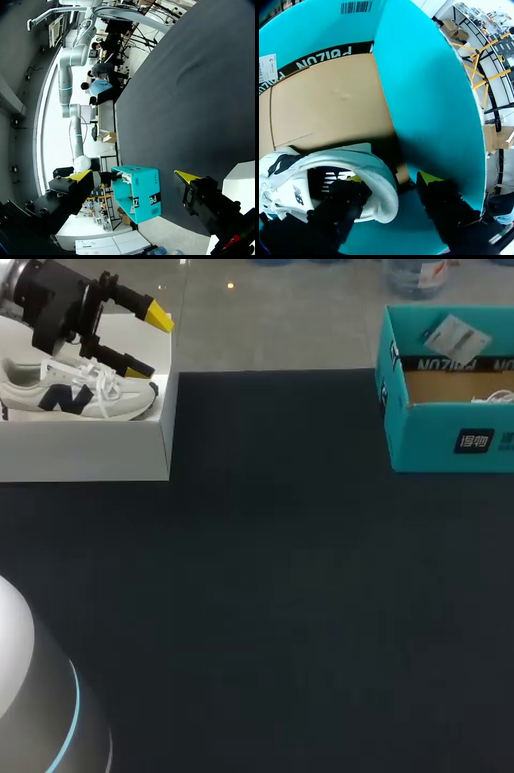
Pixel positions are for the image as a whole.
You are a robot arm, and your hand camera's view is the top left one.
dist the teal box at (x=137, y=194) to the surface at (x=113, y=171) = 39 centimeters
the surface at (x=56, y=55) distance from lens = 286 centimeters
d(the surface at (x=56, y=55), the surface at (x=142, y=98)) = 422 centimeters
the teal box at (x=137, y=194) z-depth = 46 centimeters
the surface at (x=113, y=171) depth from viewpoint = 82 centimeters
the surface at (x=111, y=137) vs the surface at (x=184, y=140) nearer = The surface at (x=184, y=140)
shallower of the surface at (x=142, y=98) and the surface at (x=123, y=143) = The surface at (x=142, y=98)
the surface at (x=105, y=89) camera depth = 236 centimeters
